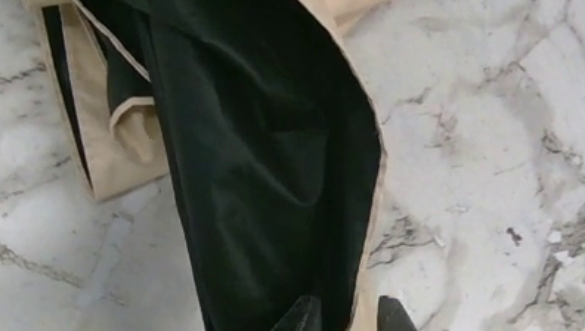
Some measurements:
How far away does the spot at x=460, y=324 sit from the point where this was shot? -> about 235 mm
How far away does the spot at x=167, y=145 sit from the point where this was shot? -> about 142 mm
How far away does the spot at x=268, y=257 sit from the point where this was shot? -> about 144 mm
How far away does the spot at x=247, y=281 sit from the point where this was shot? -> about 143 mm
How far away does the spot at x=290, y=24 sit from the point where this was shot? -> about 144 mm
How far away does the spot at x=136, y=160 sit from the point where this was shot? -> about 176 mm
